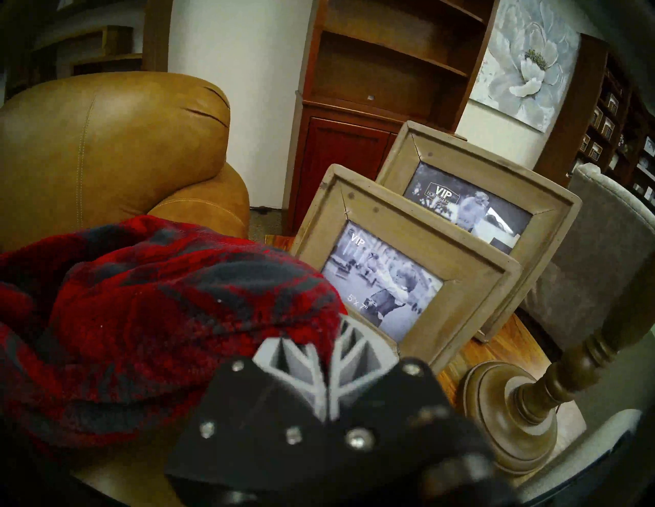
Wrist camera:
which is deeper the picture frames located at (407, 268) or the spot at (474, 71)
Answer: spot at (474, 71)
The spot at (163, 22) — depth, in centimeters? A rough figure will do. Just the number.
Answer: 96
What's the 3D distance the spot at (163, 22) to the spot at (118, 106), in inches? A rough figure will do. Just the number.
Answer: 40
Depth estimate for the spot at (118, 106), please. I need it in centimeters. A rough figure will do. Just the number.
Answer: 45
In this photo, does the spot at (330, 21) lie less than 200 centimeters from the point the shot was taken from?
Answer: Yes.
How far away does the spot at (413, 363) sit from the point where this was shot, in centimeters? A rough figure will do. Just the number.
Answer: 8
